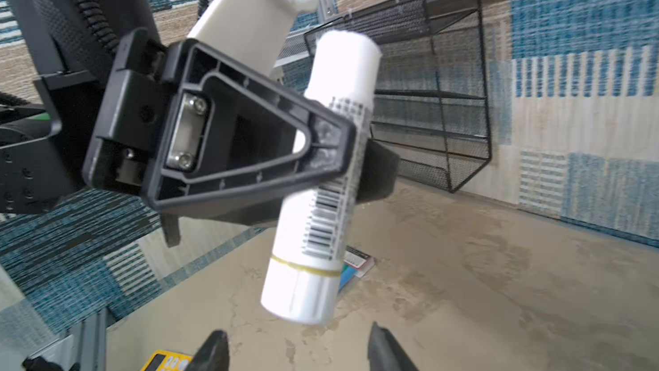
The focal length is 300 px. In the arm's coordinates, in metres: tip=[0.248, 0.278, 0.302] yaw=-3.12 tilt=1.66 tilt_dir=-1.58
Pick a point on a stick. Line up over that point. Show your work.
Stick: at (317, 215)
Where the gripper would land: (296, 350)
Offset right in the image ≈ 0.016 m
Offset up in the image ≈ 0.015 m
Image right, in the arm's axes = (cos(yaw), sin(yaw)) = (cos(-3.12), sin(-3.12)) = (-1.000, -0.022)
Image up, in the arm's axes = (-sin(yaw), cos(yaw)) = (0.022, -1.000)
Move = offset right × image right + offset up × image up = 0.016 × (-1.000, -0.022) + 0.015 × (0.022, -1.000) = (-0.016, -0.015) m
Target = tip + move = (0.248, 0.278) + (-0.016, -0.015) = (0.232, 0.263) m
Distance to move = √((-0.016)² + (-0.015)²) = 0.022 m
Lined up already (within 0.02 m)? 0.022 ≥ 0.02, so no
